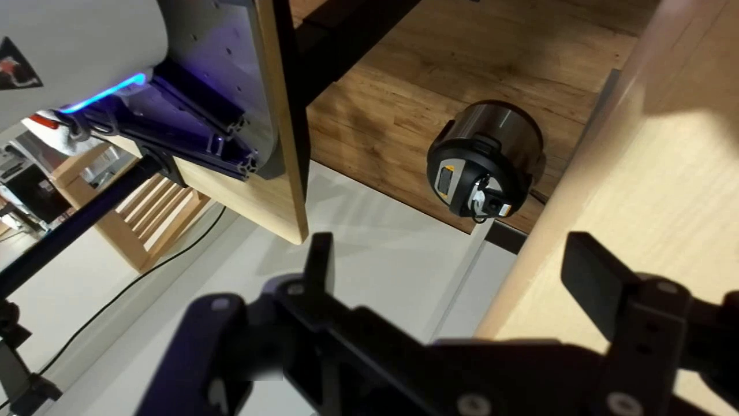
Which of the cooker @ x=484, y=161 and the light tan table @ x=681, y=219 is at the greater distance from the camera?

the cooker

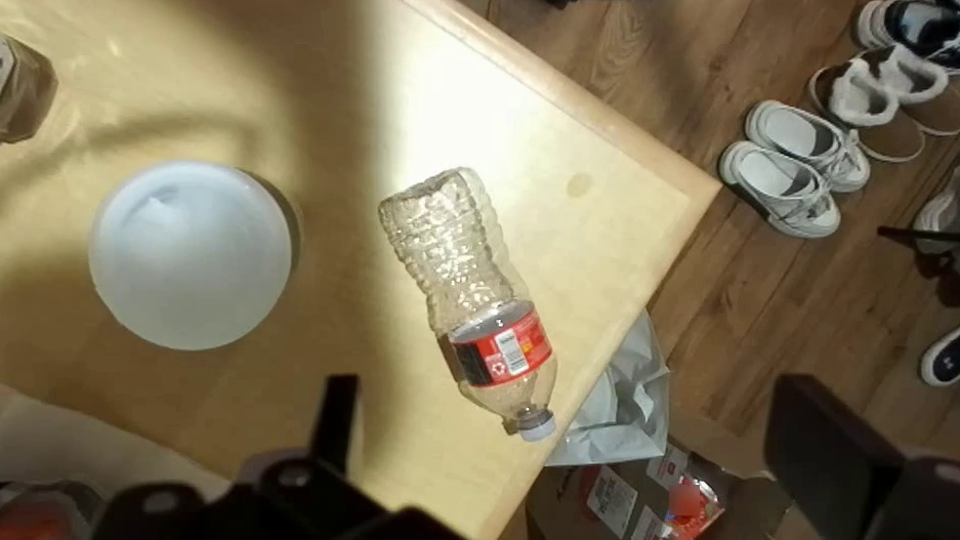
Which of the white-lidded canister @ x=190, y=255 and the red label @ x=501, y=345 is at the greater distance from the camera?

the red label

